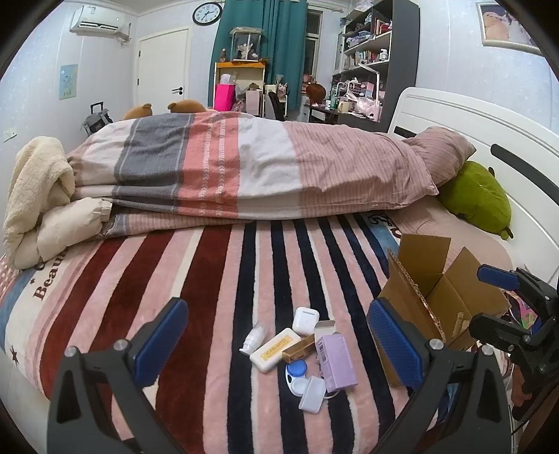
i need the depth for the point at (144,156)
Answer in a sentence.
From the lens, the point at (144,156) is about 478 mm away.
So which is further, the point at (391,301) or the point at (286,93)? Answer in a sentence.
Of the point at (391,301) and the point at (286,93), the one farther from the camera is the point at (286,93).
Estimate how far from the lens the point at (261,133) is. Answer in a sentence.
From where the picture was taken, the point at (261,133) is about 595 mm away.
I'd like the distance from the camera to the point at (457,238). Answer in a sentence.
Seen from the camera, the point at (457,238) lies at a depth of 461 mm.
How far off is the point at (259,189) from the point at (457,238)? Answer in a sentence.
A straight line from the point at (457,238) to the point at (259,189) would be 586 mm long.
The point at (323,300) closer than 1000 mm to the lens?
Yes.
